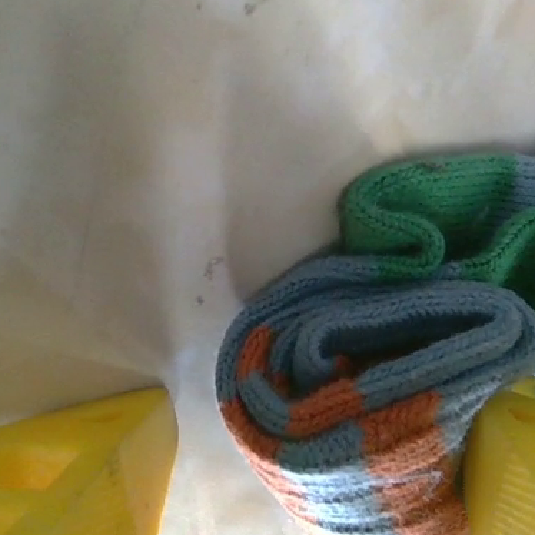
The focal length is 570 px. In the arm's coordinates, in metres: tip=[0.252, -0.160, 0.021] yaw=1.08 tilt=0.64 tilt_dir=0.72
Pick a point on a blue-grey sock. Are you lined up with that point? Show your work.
Blue-grey sock: pixel (434, 332)
Spot straight below the gripper: (275, 360)
Error right in the picture ≈ 0.017 m
Error up in the picture ≈ 0.018 m
Picture right, in the arm's axes = (cos(yaw), sin(yaw)) = (cos(1.08), sin(1.08)) = (0.471, 0.882)
Picture up, in the arm's axes = (-sin(yaw), cos(yaw)) = (-0.882, 0.471)
Move = error right × picture right + error up × picture up = 0.017 × (0.471, 0.882) + 0.018 × (-0.882, 0.471) = (-0.008, 0.023) m
Target = tip + move = (0.252, -0.160) + (-0.008, 0.023) = (0.244, -0.137) m
Length of the move = √((-0.008)² + 0.023²) = 0.024 m
Lined up (within 0.02 m)? 0.024 ≥ 0.02, so no
